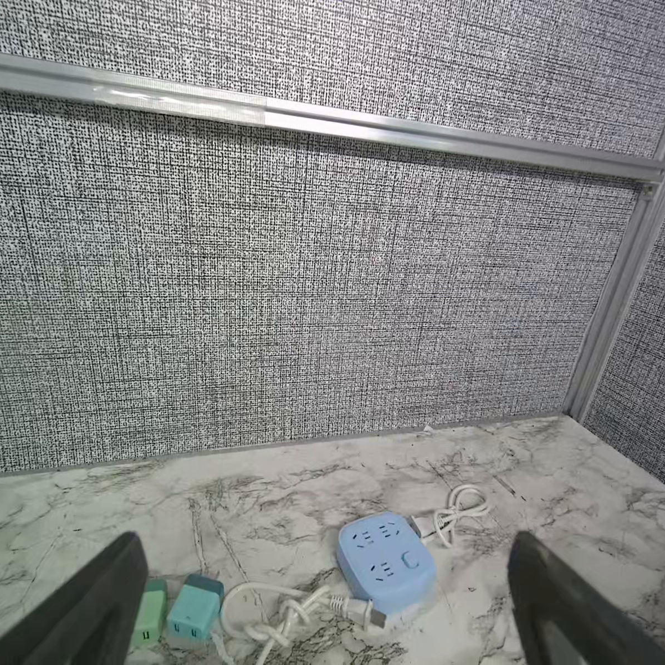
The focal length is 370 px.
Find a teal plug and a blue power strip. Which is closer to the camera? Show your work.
Teal plug: pixel (190, 619), depth ~ 34.9 cm
Blue power strip: pixel (382, 555), depth ~ 42.1 cm
Compare the depths: 34.9 < 42.1
Closer: teal plug
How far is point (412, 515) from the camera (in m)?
0.512
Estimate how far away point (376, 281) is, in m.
0.605
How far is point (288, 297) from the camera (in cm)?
57.1
